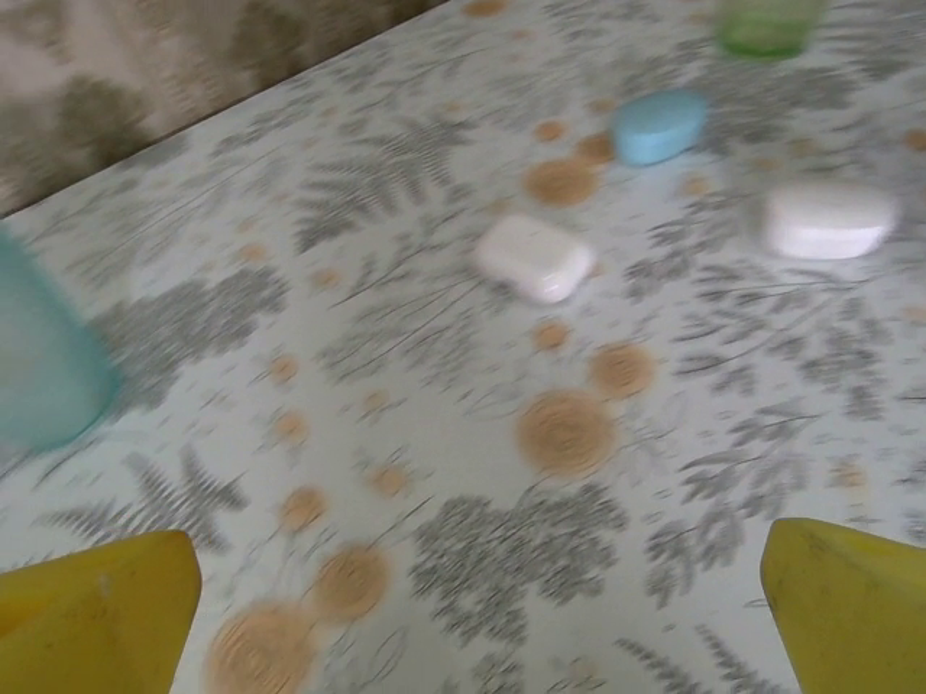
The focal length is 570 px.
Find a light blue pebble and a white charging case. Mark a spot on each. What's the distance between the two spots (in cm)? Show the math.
Light blue pebble: pixel (657, 126), depth ~ 33.1 cm
White charging case: pixel (538, 259), depth ~ 28.2 cm
Gap across the image ~ 11.6 cm
Depth gap = 33.1 - 28.2 = 4.9 cm
Straight-line distance = sqrt(gap across the image**2 + depth gap**2) = sqrt(11.6**2 + 4.9**2) = 12.6 cm
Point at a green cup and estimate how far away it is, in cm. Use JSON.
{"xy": [770, 29], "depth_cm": 38.3}
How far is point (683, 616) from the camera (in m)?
0.197
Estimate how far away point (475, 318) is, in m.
0.291
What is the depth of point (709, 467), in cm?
22.8
